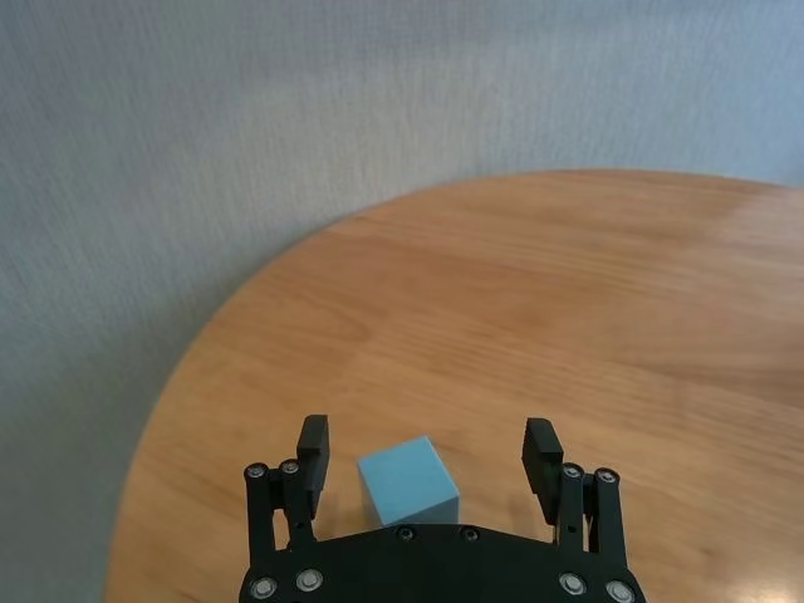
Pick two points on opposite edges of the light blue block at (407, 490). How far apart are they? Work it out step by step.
Actual size ≈ 3.1 cm
Edge pixels: (370, 504), (449, 476)
Size in pixels = √((449 - 370)² + (504 - 476)²) = 84 px
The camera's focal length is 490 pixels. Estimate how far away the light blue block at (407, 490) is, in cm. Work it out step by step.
Distance from the camera = focal length · actual size / size in pixels = 490 · 3.1 / 84 = 18.1 cm
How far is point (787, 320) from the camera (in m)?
0.291
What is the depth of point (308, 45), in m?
0.353
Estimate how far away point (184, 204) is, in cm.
35.2
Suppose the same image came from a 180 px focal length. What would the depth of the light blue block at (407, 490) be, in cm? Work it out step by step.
Distance from the camera = focal length · actual size / size in pixels = 180 · 3.1 / 84 = 6.6 cm
